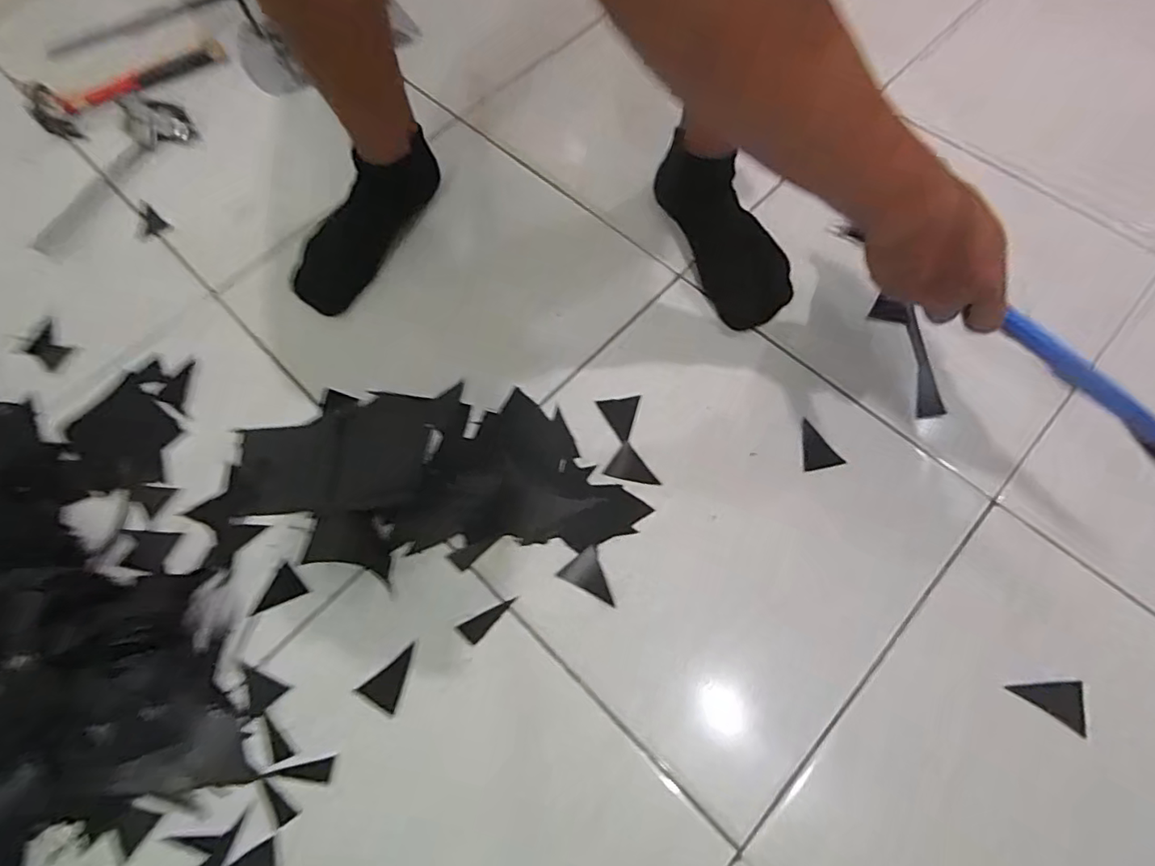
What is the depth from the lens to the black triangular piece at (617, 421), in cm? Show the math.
Edge pixels: (624, 397), (624, 442)
Real span parallel to the image plane ~ 4.8 cm
Span in the image = 442 - 397 = 45 px
Focal length ~ 570 px
Distance = focal length * real span / span in the image = 570 * 4.8 / 45 = 60.8 cm
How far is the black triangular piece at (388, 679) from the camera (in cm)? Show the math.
Edge pixels: (356, 692), (414, 644)
Real span parallel to the image plane ~ 6.8 cm
Span in the image = sqrt((414 - 356)**2 + (692 - 644)**2) = 75 px
Distance = focal length * real span / span in the image = 570 * 6.8 / 75 = 51.7 cm
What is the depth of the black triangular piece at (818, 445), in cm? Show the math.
Edge pixels: (802, 419), (843, 464)
Real span parallel to the image plane ~ 6.3 cm
Span in the image = sqrt((843 - 802)**2 + (464 - 419)**2) = 61 px
Distance = focal length * real span / span in the image = 570 * 6.3 / 61 = 58.9 cm
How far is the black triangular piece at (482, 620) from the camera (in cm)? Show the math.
Edge pixels: (513, 599), (468, 643)
Real span parallel to the image plane ~ 5.8 cm
Span in the image = sqrt((513 - 468)**2 + (643 - 599)**2) = 63 px
Distance = focal length * real span / span in the image = 570 * 5.8 / 63 = 52.5 cm
